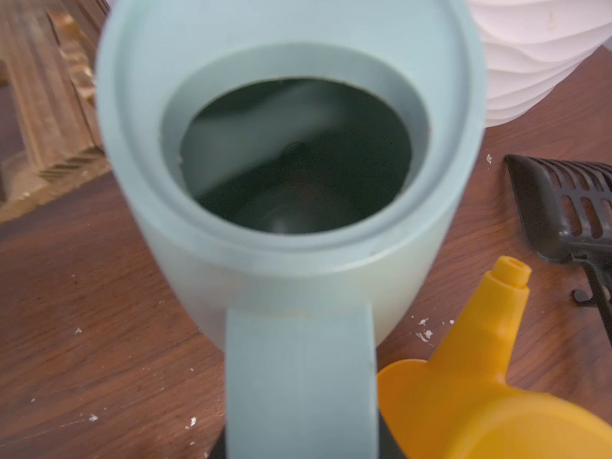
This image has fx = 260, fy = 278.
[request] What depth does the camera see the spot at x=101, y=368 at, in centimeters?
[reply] 20.8 cm
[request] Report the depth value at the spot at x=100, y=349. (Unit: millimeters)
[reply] 212 mm
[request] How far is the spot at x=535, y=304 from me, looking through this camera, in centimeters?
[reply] 22.7 cm
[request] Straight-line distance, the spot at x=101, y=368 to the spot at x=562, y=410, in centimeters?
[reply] 29.5 cm
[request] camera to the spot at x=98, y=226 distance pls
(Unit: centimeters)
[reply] 24.5 cm
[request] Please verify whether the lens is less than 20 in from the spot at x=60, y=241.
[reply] yep
